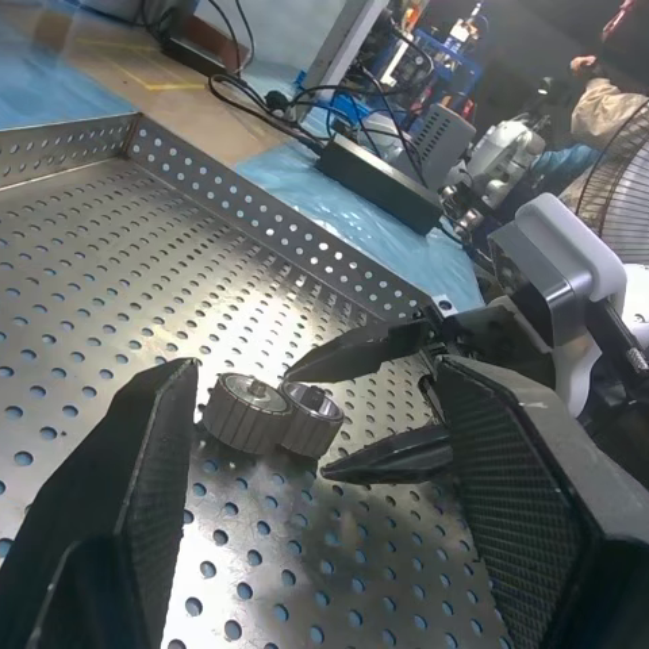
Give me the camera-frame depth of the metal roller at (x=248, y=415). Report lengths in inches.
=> 8.8 in
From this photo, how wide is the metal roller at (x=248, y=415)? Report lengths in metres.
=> 0.036 m
